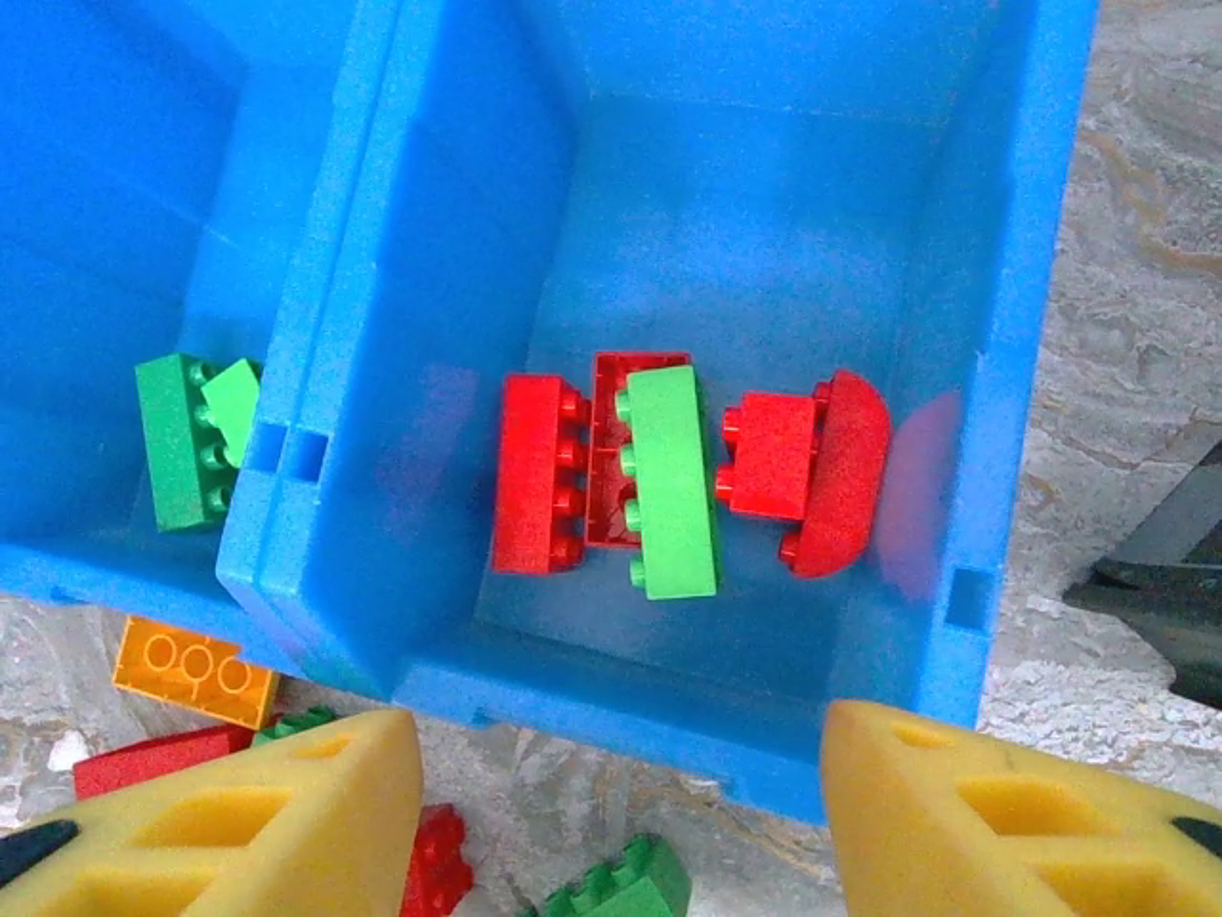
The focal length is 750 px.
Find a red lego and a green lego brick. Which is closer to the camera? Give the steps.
Red lego: at (541, 501), depth: about 23.7 cm
Green lego brick: at (193, 478), depth: about 26.2 cm
Depths: 23.7 < 26.2
Closer to the camera: red lego
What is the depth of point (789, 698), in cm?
24.6
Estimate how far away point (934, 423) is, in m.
0.173
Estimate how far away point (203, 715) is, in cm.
29.0
